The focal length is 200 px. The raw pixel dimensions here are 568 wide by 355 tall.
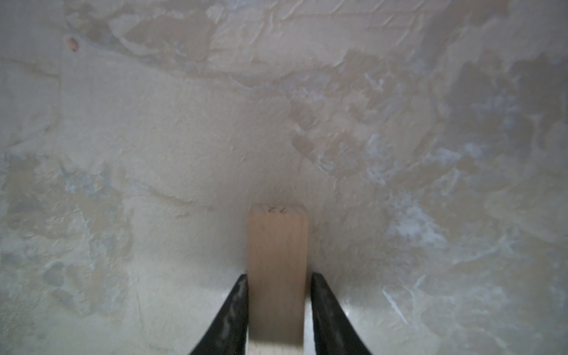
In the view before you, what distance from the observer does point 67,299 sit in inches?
4.37

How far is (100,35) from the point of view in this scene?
0.308 feet

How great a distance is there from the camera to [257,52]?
3.50 inches

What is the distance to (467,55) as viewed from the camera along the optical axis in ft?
0.270

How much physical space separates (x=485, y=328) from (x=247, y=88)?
0.153 m

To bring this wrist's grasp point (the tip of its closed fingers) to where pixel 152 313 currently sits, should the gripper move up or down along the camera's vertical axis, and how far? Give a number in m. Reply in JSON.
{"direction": "down", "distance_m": 0.019}

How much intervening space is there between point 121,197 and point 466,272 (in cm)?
16.9

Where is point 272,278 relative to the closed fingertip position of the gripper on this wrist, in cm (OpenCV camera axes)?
(-0.2, -1.0, -1.0)

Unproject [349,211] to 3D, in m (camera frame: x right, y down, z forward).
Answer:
(0.032, 0.016, 0.093)

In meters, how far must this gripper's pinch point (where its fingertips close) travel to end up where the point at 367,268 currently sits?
0.043

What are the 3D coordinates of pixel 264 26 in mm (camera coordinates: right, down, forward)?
(-7, -61, 87)

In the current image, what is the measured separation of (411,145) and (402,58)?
3.4 centimetres

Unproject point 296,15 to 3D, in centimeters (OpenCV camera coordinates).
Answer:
(0.7, -6.4, 8.6)

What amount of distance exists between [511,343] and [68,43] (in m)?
0.248

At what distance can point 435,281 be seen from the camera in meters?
0.093

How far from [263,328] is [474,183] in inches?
4.29

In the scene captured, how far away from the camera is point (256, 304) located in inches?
3.37

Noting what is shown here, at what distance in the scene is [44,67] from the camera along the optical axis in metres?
0.098

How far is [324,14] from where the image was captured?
85 mm

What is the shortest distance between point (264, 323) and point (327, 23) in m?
0.123

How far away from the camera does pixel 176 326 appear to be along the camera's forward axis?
10.7 centimetres

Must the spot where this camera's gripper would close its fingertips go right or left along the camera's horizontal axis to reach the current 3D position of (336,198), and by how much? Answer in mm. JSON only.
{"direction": "right", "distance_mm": 27}
